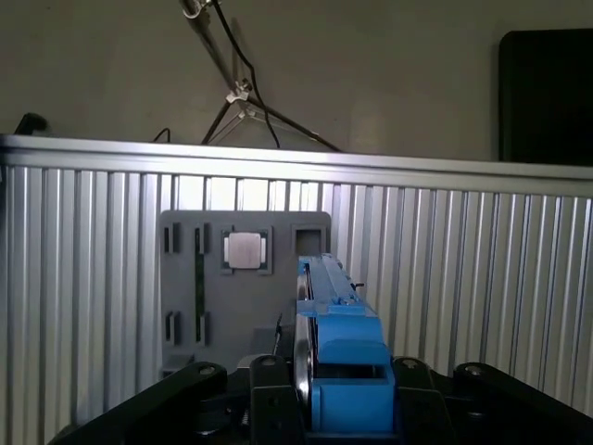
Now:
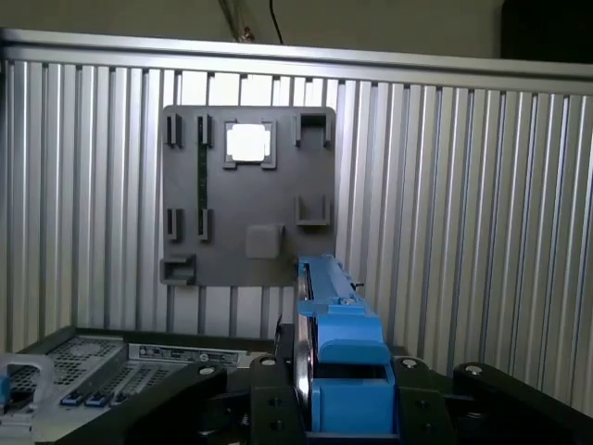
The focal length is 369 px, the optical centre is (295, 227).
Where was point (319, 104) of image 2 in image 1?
[314, 208]
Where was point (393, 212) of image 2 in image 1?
[387, 313]
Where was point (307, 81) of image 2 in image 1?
[302, 183]
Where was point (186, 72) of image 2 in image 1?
[183, 176]
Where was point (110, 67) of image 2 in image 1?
[108, 172]
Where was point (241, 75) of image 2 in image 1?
[237, 178]
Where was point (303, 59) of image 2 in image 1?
[298, 163]
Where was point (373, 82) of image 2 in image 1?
[368, 185]
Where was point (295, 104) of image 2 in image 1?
[290, 208]
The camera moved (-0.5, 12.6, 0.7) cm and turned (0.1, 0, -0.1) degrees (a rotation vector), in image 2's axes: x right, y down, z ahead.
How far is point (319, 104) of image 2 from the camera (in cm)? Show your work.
In image 1: (314, 208)
Lens distortion: small
Without the rotation = (314, 208) rotated by (-0.1, 0, 0.1) degrees = (314, 209)
Disparity in y = 209 - 104 = 105 px
Pixels from centre = 209 - 227 = -18 px
Depth = (focal length * move down - pixels from centre * move ahead) / disparity = (369 * 12.6 - (-18) * 0.7) / 105 = (4649.4 - (-12.6)) / 105 = 4662 / 105 = 44.4 cm
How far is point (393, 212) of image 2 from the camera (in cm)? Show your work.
In image 1: (387, 313)
Lens distortion: small
Without the rotation = (387, 313) rotated by (-0.1, 0, 0.1) degrees = (387, 314)
Disparity in y = 314 - 212 = 102 px
Pixels from centre = 314 - 227 = 87 px
Depth = (focal length * move down - pixels from centre * move ahead) / disparity = (369 * 12.6 - 87 * 0.7) / 102 = (4649.4 - 60.9) / 102 = 4588.5 / 102 = 45.0 cm
